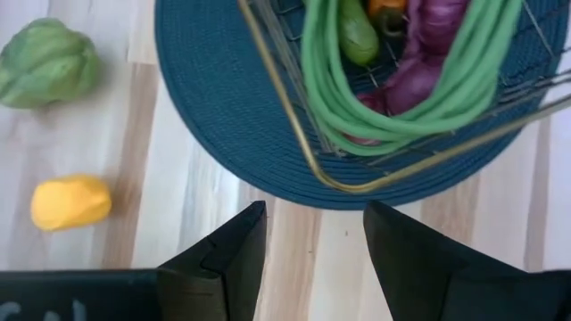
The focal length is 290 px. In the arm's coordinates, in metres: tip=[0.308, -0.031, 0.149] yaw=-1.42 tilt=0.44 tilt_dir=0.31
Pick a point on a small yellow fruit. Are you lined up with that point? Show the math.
Small yellow fruit: pixel (72, 197)
Going straight down, the gripper lands at: (312, 198)
Offset right in the image ≈ -0.204 m
Offset up in the image ≈ 0.002 m
Image right, in the arm's axes = (cos(yaw), sin(yaw)) = (cos(-1.42), sin(-1.42)) = (0.150, -0.989)
Image up, in the arm's axes = (-sin(yaw), cos(yaw)) = (0.989, 0.150)
Move = offset right × image right + offset up × image up = -0.204 × (0.150, -0.989) + 0.002 × (0.989, 0.150) = (-0.029, 0.202) m
New position = tip + move = (0.308, -0.031) + (-0.029, 0.202) = (0.279, 0.171) m
Distance to move = √((-0.029)² + 0.202²) = 0.204 m
Lined up (within 0.02 m)? 0.204 ≥ 0.02, so no
